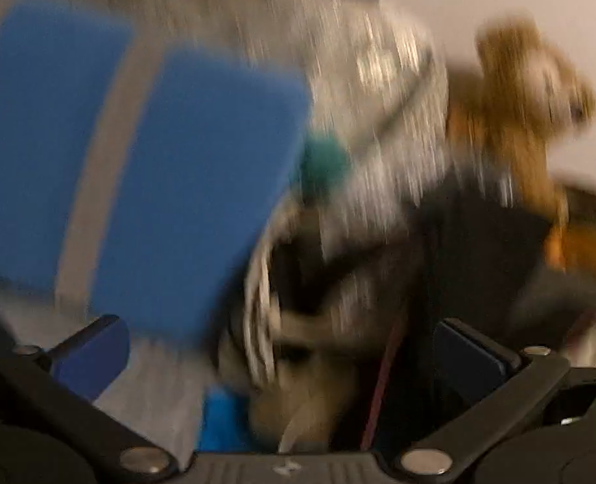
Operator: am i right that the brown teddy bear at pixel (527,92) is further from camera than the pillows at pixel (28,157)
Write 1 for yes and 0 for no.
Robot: 1
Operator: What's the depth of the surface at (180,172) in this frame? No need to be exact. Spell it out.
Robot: Forty-eight centimetres
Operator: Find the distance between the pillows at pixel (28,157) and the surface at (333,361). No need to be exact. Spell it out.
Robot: Thirty-eight centimetres
